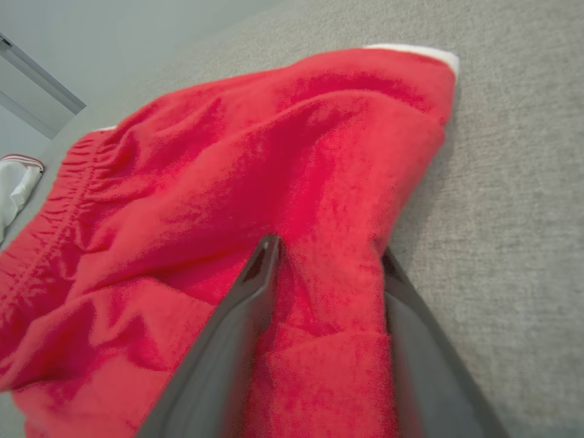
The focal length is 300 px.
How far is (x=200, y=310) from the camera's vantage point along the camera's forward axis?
100 mm

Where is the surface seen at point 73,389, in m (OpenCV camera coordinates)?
(-0.075, 0.059, 0.105)

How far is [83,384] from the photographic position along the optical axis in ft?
0.343

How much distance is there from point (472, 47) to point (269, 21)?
188mm

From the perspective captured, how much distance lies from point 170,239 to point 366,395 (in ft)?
0.249

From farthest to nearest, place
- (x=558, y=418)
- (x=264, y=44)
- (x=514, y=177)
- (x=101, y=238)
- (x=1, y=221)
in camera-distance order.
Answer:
1. (x=1, y=221)
2. (x=264, y=44)
3. (x=101, y=238)
4. (x=514, y=177)
5. (x=558, y=418)

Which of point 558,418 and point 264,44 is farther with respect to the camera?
point 264,44

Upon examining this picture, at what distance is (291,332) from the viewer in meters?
0.089

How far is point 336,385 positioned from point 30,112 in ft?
3.560

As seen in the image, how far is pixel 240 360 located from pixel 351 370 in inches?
1.06

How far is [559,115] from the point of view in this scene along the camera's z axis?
8.6 cm

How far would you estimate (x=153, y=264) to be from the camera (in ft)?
0.354

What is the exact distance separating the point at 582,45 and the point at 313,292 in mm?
126

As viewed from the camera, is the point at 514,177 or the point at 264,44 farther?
the point at 264,44

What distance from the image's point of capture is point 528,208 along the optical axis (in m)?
0.079

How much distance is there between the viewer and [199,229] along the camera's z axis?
10.3 centimetres

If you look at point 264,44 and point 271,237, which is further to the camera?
point 264,44

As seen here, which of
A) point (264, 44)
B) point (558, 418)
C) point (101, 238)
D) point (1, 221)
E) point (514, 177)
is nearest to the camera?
point (558, 418)

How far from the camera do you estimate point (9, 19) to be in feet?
2.277

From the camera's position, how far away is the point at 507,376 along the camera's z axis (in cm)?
6.5

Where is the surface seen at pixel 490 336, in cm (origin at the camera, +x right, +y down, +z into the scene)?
(4.9, 2.9, 7.0)

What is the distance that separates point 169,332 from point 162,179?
5.7 cm

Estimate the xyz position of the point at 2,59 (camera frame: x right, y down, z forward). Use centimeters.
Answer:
(-75.2, -41.4, 77.8)
